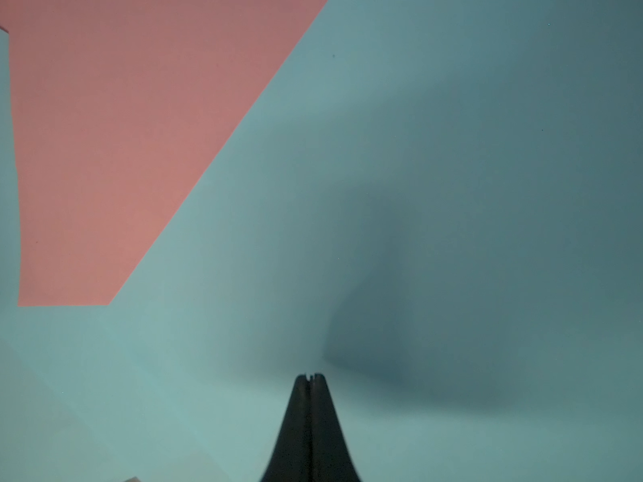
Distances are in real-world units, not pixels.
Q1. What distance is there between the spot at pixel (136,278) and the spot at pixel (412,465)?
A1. around 0.142 m

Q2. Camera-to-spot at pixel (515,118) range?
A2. around 0.098 m

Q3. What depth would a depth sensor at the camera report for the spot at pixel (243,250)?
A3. around 0.118 m

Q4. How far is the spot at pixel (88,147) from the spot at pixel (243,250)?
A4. around 0.097 m

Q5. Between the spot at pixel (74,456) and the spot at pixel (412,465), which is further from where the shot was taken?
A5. the spot at pixel (74,456)

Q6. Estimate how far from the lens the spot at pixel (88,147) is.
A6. around 0.130 m

